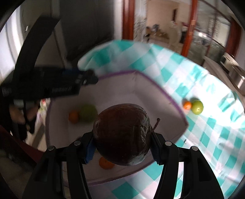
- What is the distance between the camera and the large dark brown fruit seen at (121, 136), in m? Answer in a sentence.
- Measured from the camera, the large dark brown fruit seen at (121, 136) is 0.076 metres away.
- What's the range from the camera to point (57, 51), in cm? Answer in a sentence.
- From where the picture was taken, point (57, 51) is about 38.3 centimetres away.
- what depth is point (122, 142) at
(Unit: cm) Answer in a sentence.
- The depth of point (122, 142) is 7.6 centimetres.
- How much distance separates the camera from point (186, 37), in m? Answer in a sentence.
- Relative to the camera, point (186, 37) sits at a depth of 0.737 metres.
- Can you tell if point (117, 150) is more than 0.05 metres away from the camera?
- Yes
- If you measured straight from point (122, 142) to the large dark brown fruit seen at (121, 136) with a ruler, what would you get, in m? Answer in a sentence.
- The 3D distance between point (122, 142) and the large dark brown fruit seen at (121, 136) comes to 0.005 metres.
